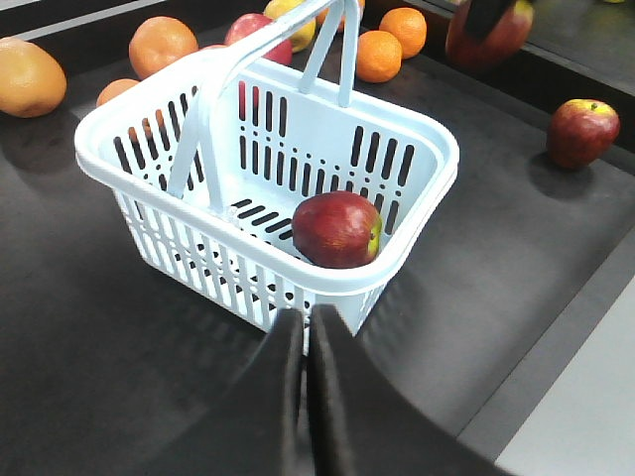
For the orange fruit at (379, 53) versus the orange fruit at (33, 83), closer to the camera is the orange fruit at (33, 83).
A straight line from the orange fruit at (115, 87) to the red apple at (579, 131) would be 542 millimeters long.
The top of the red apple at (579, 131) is 76 millimeters above the tabletop.
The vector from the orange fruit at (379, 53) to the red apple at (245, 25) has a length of 190 millimeters.
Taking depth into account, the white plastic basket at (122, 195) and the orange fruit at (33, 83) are 312 millimeters apart.
